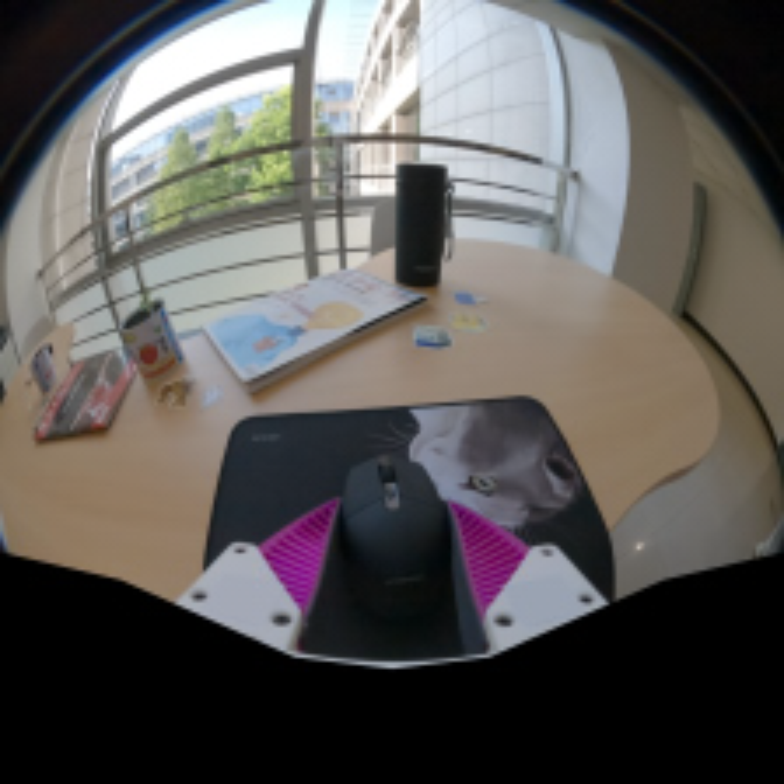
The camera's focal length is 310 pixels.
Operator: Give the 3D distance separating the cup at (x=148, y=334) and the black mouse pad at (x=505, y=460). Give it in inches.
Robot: 15.9
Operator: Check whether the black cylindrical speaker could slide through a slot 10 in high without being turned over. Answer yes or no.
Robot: yes
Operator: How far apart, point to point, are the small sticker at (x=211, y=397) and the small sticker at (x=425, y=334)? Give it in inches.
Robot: 10.4
